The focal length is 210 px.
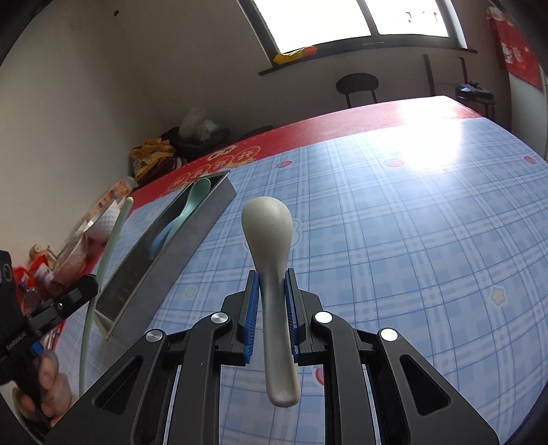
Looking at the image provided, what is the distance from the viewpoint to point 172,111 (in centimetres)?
118.0

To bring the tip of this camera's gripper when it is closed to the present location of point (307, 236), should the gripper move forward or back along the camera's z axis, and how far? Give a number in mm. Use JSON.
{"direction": "forward", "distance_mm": 79}

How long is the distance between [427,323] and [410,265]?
5.0cm

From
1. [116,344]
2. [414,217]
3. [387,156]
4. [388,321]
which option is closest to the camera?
[388,321]

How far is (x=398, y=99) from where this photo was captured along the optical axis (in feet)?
3.094

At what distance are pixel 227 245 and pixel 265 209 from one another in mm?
118

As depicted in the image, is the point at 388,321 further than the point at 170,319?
No

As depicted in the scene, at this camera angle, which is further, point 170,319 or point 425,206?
point 170,319

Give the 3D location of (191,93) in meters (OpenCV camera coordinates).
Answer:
(-0.508, -0.865, 1.097)

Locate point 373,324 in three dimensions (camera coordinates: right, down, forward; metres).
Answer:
(0.070, 0.065, 0.120)

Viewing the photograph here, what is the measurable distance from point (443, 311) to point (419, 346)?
0.100ft

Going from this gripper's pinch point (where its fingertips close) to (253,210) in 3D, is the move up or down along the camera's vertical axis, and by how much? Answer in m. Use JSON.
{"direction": "up", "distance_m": 0.049}

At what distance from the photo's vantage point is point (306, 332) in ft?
0.242

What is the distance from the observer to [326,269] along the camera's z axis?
17.1 cm

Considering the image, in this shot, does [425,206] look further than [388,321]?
Yes

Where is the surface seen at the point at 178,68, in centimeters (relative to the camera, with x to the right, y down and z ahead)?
(-59.1, -102.6, 98.0)

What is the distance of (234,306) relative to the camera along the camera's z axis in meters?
0.090

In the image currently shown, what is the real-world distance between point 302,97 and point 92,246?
1.249 meters

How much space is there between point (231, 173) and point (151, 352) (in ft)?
1.299

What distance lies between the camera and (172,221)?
299 mm

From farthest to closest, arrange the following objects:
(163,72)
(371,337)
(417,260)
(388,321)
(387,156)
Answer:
(163,72) > (387,156) > (417,260) > (388,321) > (371,337)

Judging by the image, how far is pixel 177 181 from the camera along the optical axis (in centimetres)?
56.1

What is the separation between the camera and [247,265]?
211 mm

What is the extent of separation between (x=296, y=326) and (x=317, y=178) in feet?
0.774

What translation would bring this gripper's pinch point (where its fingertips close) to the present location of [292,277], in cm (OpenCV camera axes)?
(1.1, -1.0, -1.8)

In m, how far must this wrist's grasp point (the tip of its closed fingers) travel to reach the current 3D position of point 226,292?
0.082

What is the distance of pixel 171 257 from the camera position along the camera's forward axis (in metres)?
0.228
